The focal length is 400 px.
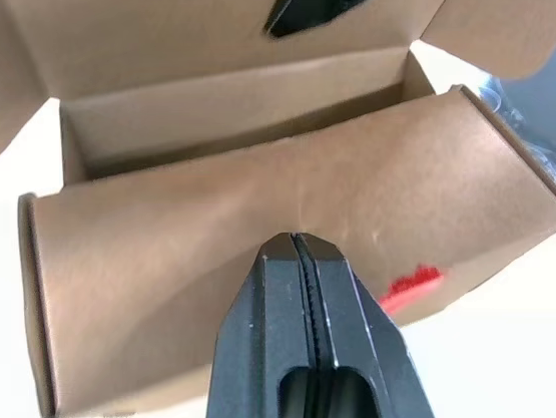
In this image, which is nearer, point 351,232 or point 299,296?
point 299,296

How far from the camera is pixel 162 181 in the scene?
0.111 m

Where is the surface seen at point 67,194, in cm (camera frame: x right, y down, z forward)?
(-5.8, -0.4, 10.5)

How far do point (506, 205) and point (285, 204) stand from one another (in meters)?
0.072

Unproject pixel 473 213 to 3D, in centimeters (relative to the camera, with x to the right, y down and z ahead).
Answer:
(6.0, 0.1, 12.3)

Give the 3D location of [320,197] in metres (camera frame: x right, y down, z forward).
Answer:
(0.012, -0.003, 0.117)

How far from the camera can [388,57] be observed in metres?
0.175

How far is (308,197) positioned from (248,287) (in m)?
0.047

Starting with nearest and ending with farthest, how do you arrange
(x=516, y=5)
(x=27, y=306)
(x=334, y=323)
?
(x=334, y=323), (x=27, y=306), (x=516, y=5)

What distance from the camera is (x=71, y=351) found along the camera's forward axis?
0.276ft

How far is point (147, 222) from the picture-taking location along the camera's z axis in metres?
0.104

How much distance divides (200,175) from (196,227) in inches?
0.67

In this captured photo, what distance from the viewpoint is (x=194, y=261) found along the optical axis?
0.330ft

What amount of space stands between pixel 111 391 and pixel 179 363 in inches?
0.63

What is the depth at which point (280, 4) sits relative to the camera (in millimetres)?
123

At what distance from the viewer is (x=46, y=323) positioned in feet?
0.293

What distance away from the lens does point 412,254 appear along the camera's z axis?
0.113 m

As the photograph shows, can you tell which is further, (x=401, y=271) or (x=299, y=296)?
(x=401, y=271)

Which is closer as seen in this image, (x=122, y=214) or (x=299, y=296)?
(x=299, y=296)

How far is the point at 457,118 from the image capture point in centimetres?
14.4

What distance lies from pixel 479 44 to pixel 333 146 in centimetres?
7.2

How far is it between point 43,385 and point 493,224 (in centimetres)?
12.7

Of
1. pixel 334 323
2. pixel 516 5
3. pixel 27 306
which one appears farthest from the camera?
pixel 516 5
